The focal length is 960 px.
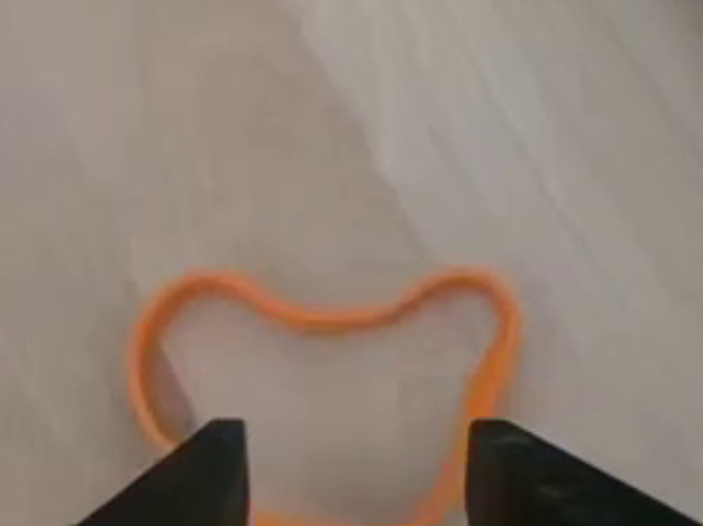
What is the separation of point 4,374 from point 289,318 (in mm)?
51

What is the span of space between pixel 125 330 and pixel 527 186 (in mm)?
71

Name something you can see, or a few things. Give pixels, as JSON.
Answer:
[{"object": "thin orange rubber band", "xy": [322, 412]}]

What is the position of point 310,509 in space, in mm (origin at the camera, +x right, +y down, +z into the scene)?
(-7, 39, 150)

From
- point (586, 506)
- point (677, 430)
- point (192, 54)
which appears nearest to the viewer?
point (586, 506)

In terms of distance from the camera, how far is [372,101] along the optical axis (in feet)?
0.541

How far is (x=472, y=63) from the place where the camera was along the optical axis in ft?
0.540

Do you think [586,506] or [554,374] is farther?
[554,374]

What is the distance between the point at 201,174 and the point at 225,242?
0.043 ft

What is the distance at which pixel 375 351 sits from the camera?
0.509ft

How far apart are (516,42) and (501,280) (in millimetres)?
41

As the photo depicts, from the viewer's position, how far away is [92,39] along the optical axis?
0.567 ft

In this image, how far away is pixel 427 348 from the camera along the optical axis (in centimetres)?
15.4

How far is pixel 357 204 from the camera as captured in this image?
0.528 feet

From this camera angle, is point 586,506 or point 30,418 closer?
point 586,506

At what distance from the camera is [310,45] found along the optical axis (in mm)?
168

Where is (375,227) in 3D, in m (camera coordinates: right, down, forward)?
(0.003, -0.006, 0.160)

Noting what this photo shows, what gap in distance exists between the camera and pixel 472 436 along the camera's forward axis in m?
0.108
